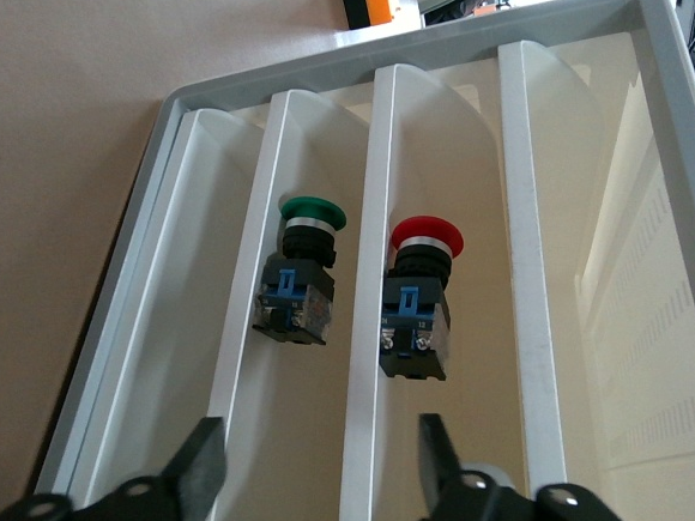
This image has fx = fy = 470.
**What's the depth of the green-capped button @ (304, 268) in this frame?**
23.9 centimeters

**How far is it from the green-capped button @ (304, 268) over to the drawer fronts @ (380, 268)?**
4.9 centimeters

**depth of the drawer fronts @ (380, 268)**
20.7 centimeters

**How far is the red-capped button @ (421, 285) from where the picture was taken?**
20.9 centimeters

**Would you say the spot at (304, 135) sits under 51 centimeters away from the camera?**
Yes

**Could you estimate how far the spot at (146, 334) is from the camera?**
24.7 centimeters

